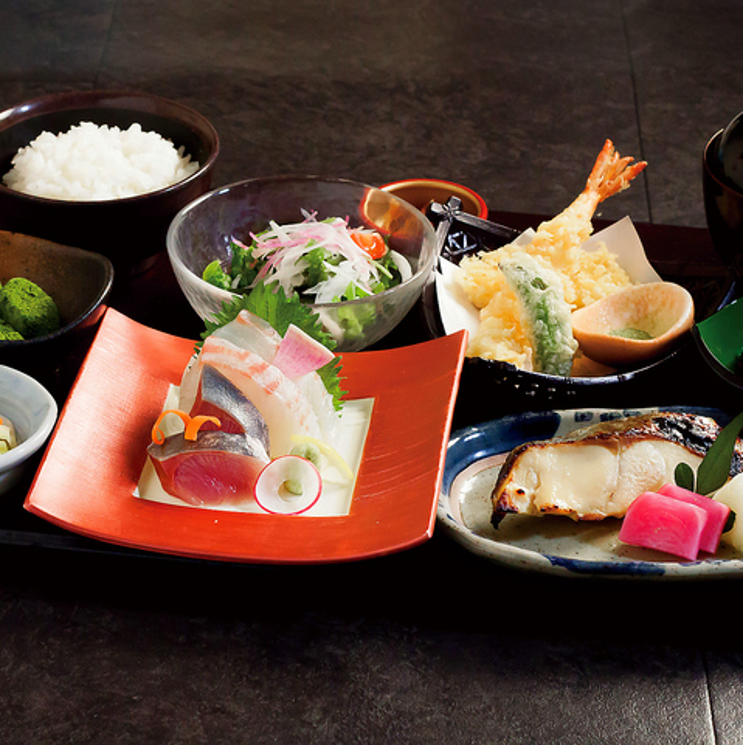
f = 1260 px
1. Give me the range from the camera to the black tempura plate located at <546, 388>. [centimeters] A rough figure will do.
58 centimeters
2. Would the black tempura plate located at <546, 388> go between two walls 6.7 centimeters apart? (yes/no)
no
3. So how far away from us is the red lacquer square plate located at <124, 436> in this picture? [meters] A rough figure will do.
0.55 meters
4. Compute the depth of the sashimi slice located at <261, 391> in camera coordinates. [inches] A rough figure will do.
21 inches
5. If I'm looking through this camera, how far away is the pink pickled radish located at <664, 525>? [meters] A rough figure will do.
0.51 meters
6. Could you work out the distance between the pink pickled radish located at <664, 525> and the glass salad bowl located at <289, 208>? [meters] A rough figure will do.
0.28 meters
